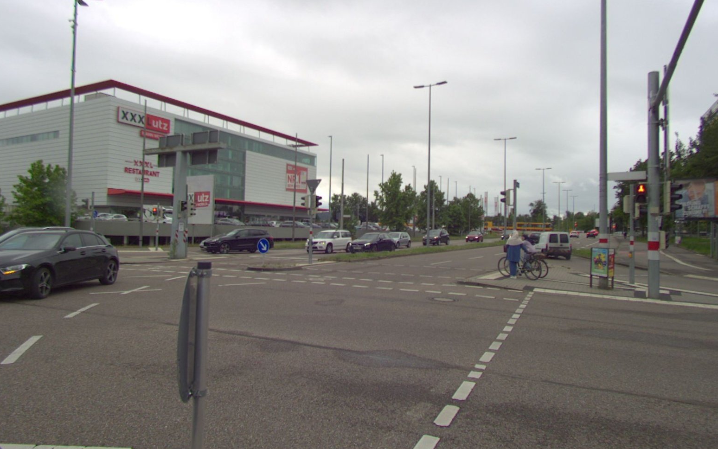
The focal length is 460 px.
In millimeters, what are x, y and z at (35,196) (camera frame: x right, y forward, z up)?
(-29786, 41564, 2507)

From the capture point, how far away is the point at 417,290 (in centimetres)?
1303

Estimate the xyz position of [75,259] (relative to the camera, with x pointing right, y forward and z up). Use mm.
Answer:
(-6697, 10737, -804)

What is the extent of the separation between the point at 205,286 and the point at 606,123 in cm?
1313

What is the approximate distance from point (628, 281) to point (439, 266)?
765 cm

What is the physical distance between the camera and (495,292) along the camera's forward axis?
13161mm

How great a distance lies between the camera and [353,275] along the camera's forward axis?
17.5 m

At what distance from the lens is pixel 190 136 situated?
81.9 ft

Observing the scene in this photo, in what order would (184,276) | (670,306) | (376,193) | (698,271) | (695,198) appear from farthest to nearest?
(376,193), (695,198), (698,271), (184,276), (670,306)

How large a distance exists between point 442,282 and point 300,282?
15.6 ft

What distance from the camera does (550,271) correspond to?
55.5 ft

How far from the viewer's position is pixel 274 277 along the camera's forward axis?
16125 mm

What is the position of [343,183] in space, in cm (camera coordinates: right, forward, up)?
(-187, 5589, 486)

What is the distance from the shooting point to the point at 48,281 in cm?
988

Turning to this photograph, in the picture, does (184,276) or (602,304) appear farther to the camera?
(184,276)

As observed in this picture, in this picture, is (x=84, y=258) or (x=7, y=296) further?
(x=84, y=258)

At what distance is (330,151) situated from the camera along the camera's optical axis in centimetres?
6515

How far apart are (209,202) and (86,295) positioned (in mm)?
30292

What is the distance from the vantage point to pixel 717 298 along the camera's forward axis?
13795 millimetres

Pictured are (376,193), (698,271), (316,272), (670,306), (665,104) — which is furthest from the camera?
(376,193)

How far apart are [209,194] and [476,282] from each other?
3038cm

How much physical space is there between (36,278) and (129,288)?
243cm
